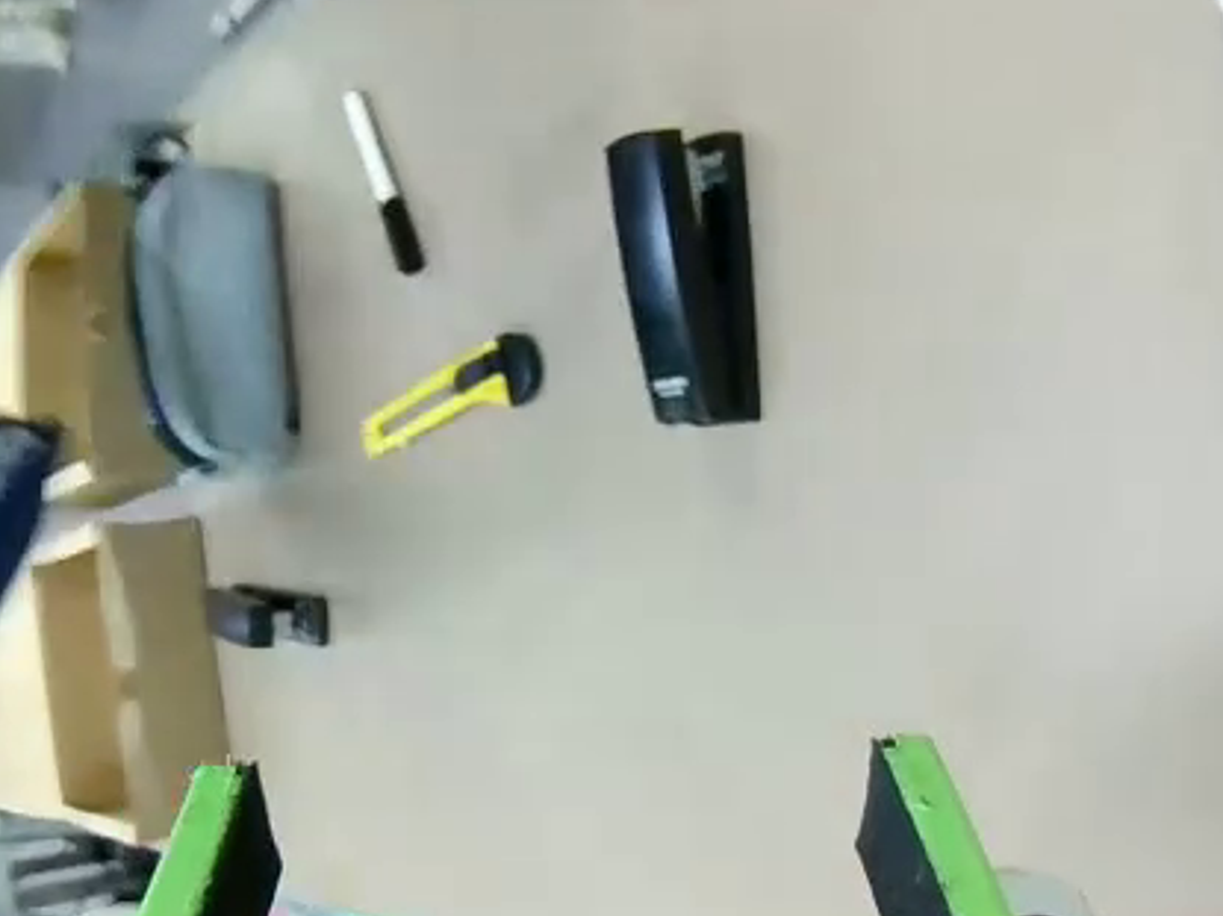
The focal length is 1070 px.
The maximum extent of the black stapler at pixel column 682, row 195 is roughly 113 mm.
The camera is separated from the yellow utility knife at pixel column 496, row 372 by 530 mm.
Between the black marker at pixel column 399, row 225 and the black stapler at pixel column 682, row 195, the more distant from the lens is the black marker.
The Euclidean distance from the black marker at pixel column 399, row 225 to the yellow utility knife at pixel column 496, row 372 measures 121 mm.
